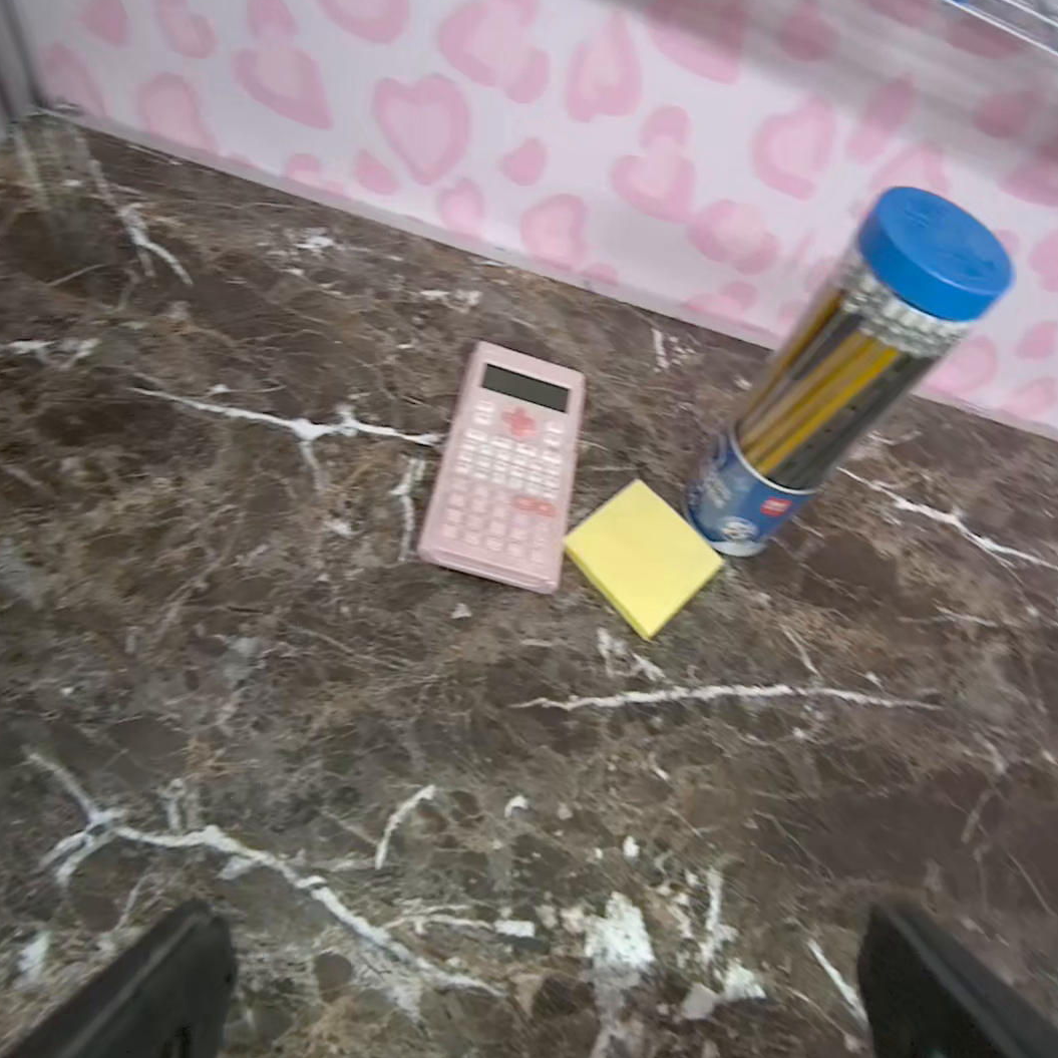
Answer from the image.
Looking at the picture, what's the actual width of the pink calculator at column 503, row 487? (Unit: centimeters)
Around 8.0 centimeters
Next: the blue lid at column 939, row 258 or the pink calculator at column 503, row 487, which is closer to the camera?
The blue lid
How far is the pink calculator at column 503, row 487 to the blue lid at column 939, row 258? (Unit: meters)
Around 0.240 meters
